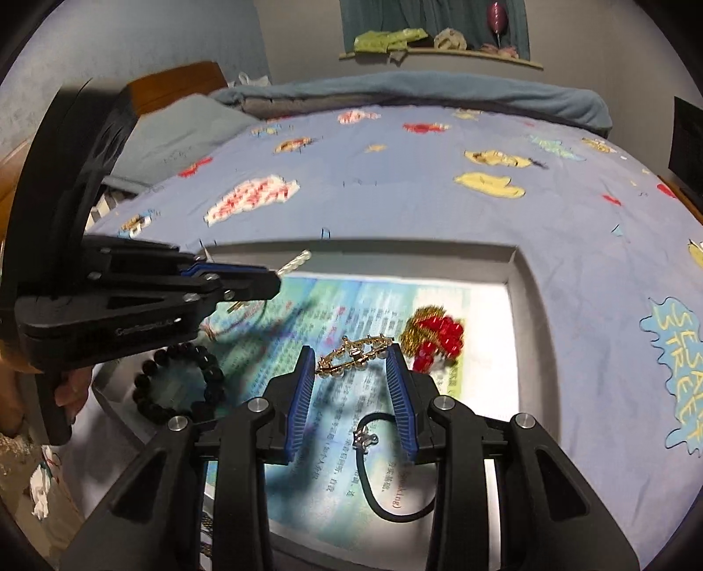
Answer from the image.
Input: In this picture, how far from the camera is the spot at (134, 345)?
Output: about 7.7 cm
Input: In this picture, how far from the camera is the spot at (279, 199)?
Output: about 37.6 cm
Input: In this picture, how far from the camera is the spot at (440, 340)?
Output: about 14.9 cm
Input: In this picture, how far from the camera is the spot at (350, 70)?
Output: about 164.8 cm
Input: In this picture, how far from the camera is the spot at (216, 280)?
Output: about 12.2 cm
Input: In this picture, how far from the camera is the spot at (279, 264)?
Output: about 23.6 cm
